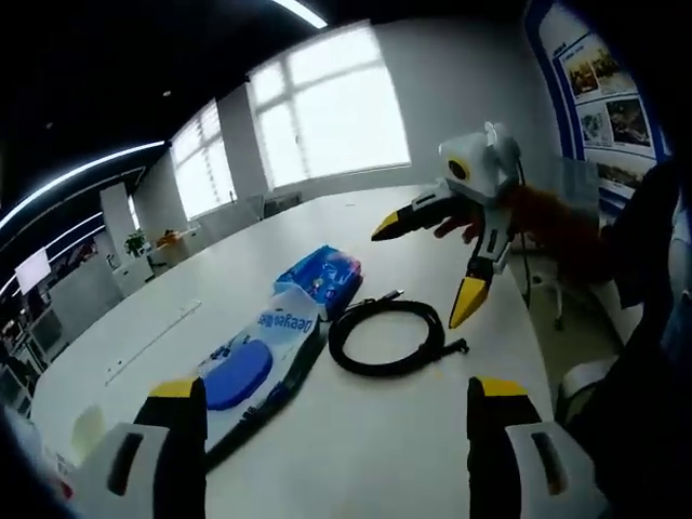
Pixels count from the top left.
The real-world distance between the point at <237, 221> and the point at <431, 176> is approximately 1.73 m.
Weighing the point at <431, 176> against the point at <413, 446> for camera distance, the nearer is the point at <413, 446>.
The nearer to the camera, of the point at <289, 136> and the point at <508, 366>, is the point at <508, 366>.
